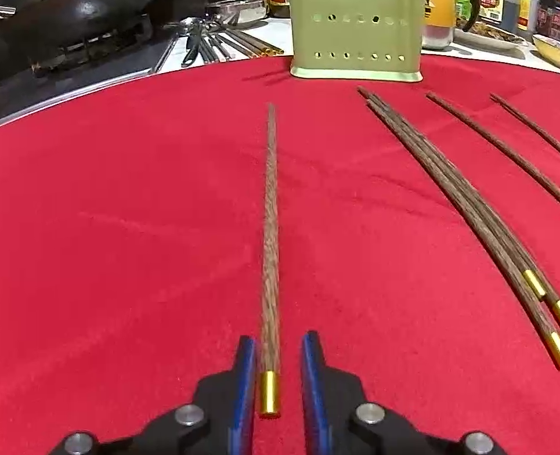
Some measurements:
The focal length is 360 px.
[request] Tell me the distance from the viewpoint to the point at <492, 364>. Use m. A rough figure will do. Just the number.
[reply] 0.12
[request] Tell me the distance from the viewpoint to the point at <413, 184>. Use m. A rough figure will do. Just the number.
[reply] 0.20
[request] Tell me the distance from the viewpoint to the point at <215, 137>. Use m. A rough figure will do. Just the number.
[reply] 0.26
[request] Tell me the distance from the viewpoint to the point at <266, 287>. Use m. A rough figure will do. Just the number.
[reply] 0.15
